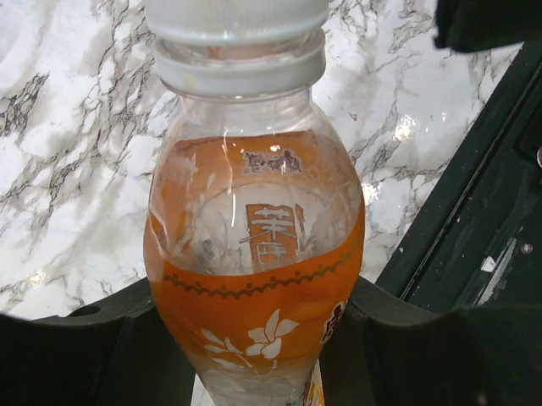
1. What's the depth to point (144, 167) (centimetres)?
Its depth is about 31.6 centimetres.
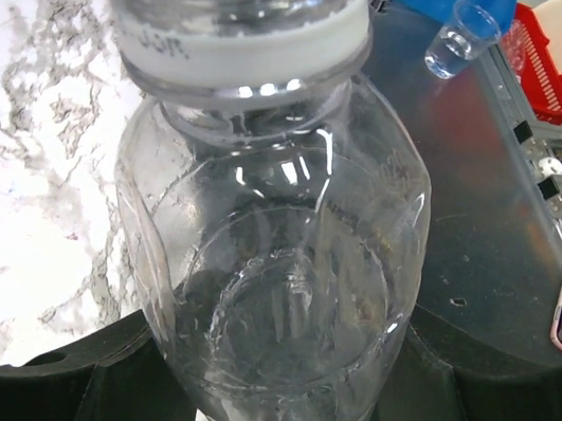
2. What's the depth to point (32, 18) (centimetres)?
Its depth is about 45.8 centimetres.
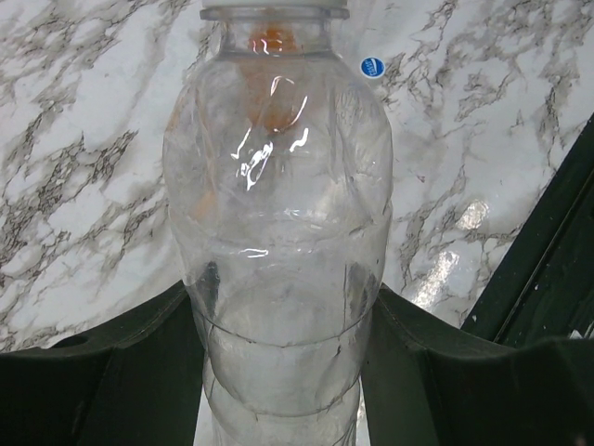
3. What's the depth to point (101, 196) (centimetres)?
Its depth is about 36.2 centimetres.
